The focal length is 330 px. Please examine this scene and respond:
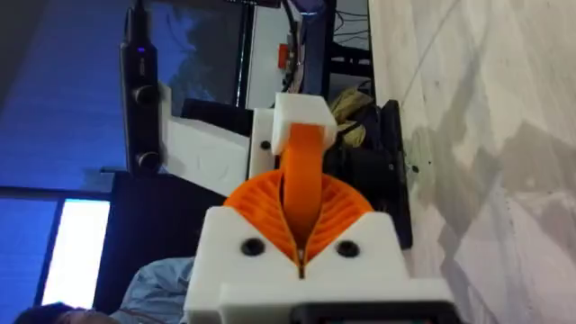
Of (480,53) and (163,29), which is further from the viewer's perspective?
(163,29)

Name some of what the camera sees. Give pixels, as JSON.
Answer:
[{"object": "holder", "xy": [302, 113]}]

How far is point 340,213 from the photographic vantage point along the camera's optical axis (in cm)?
16.1

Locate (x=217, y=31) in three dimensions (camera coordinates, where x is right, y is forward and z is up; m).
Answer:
(-0.555, 2.452, 0.940)

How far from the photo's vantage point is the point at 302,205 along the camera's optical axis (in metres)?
0.166

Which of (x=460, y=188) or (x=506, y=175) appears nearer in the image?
(x=506, y=175)

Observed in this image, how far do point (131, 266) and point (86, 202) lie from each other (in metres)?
0.655

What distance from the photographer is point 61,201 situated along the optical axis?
202.5cm

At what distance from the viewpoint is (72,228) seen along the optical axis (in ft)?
6.596

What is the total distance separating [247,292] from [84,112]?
2497mm

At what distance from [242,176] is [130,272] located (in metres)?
1.696

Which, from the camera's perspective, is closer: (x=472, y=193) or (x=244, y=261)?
(x=244, y=261)

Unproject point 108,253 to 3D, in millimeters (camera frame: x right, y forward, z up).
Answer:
(-943, 1693, -496)

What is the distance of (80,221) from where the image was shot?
2.028 m

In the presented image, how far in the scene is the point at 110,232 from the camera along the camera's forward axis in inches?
67.87

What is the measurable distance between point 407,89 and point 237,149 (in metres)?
0.257

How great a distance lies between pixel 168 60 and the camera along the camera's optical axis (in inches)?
92.51

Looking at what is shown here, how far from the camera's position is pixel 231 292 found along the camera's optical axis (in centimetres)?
10.5
